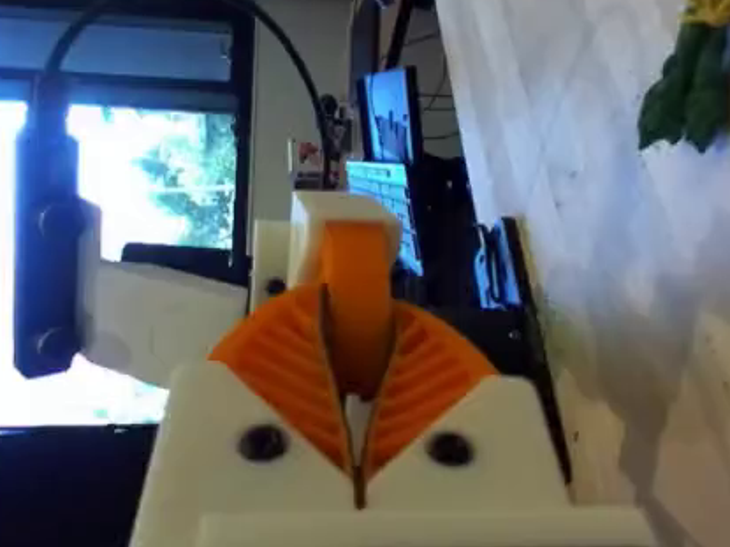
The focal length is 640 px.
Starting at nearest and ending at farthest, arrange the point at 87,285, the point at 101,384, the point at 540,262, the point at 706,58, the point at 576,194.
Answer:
the point at 706,58 < the point at 87,285 < the point at 576,194 < the point at 540,262 < the point at 101,384

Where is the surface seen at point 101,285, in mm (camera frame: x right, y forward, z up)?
(-134, 323, -6)

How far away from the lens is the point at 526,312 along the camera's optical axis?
45.2 centimetres

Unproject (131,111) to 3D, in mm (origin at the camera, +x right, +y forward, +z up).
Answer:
(-1058, 2870, 733)

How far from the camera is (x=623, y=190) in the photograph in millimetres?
352

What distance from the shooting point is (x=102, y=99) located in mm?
2840

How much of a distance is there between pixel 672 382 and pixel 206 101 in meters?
2.861

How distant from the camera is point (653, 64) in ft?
1.075

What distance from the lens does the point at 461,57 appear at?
25.15 inches

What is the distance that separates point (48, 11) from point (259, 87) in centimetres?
105.2

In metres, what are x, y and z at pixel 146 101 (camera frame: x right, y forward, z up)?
(-0.984, 2.864, 0.779)

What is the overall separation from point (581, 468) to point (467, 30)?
1.407ft

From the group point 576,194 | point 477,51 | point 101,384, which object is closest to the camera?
point 576,194

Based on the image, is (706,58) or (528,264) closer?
(706,58)

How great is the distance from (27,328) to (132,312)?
5.5cm

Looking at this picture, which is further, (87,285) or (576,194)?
(576,194)

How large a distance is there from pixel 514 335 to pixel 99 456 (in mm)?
1622

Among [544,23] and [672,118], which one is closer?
[672,118]

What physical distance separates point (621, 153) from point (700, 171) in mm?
68

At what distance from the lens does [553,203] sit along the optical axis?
433mm

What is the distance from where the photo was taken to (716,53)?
0.267m

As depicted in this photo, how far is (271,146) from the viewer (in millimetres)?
2776

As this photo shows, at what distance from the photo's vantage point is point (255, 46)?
2.901 metres
